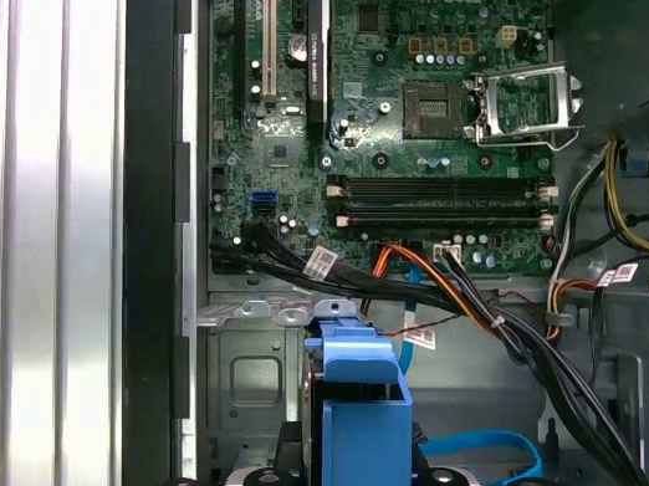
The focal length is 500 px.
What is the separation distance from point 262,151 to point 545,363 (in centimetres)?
22.5

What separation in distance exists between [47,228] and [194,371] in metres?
0.234

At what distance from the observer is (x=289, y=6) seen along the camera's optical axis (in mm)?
353

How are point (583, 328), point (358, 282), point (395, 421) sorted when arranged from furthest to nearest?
1. point (583, 328)
2. point (358, 282)
3. point (395, 421)

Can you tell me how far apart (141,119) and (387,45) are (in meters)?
0.226

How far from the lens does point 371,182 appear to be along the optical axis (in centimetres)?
34.4

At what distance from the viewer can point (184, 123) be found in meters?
0.195

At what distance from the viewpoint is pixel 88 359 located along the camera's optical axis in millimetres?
352

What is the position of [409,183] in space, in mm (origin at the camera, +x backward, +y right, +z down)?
(-347, 59, -41)

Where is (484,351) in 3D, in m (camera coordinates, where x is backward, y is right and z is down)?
(-0.366, 0.119, 0.080)

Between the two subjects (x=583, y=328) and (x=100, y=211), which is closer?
(x=583, y=328)

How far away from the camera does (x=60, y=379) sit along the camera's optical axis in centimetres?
35.0

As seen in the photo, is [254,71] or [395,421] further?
[254,71]

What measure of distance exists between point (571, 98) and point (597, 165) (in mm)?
52

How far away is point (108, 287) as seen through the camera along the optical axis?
0.357 metres

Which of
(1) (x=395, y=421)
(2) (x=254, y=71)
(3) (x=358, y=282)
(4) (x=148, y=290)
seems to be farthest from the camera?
(2) (x=254, y=71)

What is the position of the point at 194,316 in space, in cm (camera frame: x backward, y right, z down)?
(-19.1, -5.1, 2.9)

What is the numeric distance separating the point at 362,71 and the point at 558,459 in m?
0.311

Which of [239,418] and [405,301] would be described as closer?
[405,301]

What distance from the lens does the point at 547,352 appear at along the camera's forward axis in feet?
0.906

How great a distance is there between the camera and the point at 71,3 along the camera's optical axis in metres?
0.369

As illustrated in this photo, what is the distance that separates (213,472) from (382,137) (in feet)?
0.878

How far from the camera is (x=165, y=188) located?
0.613 feet
